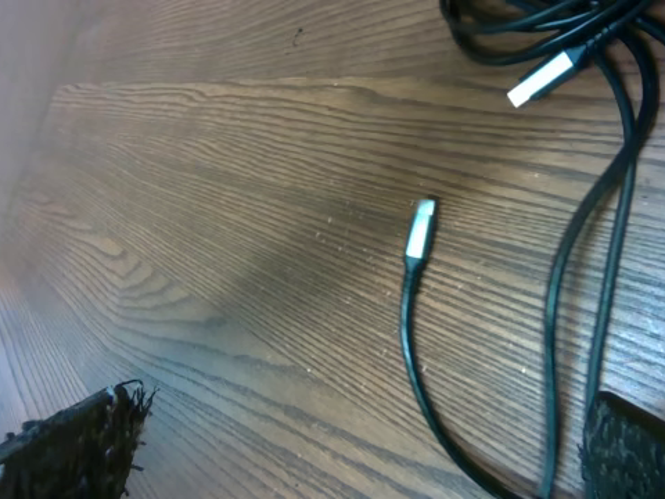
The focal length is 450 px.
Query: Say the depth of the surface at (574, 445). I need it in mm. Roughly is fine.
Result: roughly 145 mm
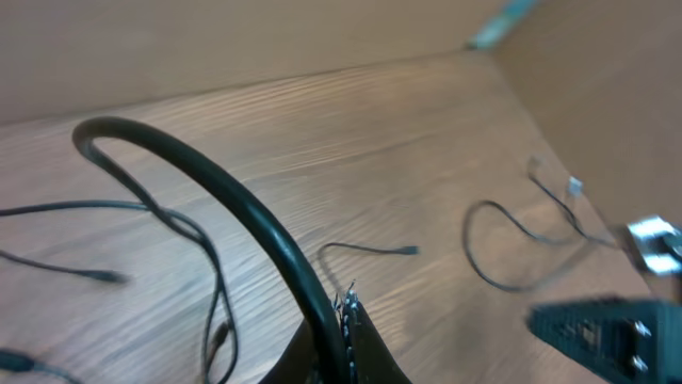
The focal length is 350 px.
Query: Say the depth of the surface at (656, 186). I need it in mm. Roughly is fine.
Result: roughly 643 mm
